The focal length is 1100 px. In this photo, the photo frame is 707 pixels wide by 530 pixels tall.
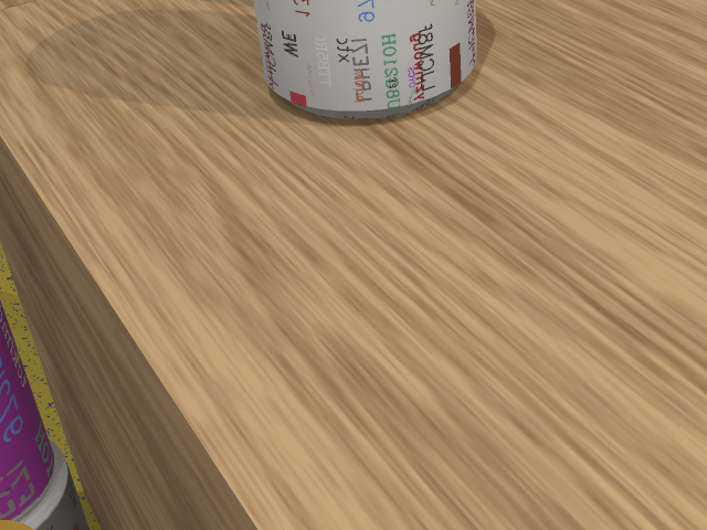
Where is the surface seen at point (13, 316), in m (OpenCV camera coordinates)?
(-0.229, 0.035, 0.738)

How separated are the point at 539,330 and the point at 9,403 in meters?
0.240

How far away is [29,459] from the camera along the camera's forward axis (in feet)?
1.411

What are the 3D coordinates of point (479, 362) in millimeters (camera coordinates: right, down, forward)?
(28, 22, 242)

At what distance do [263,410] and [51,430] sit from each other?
44.1 cm

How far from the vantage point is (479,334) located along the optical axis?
0.250 meters

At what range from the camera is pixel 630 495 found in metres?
0.208

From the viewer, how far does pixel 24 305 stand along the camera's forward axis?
50.4cm

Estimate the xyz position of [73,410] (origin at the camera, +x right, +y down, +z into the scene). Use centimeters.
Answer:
(-12.1, 6.3, 47.3)

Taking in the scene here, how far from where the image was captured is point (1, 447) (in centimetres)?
41.5

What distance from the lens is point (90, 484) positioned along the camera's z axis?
0.537 metres

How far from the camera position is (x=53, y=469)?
1.485ft

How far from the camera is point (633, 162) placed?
0.305m

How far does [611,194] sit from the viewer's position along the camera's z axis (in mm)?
293

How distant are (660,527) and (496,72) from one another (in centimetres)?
19.4
